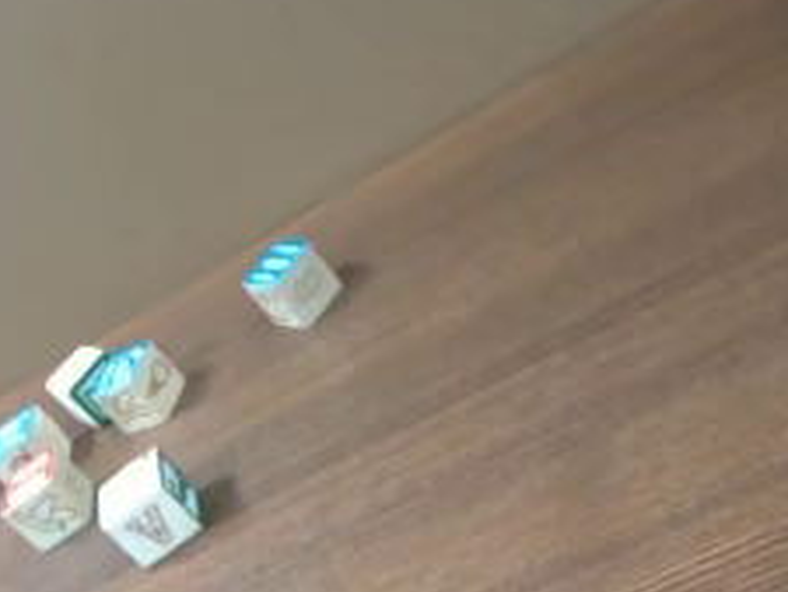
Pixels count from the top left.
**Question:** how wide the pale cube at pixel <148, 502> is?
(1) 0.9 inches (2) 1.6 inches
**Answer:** 2

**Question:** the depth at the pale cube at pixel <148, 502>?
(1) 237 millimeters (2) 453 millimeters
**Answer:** 2

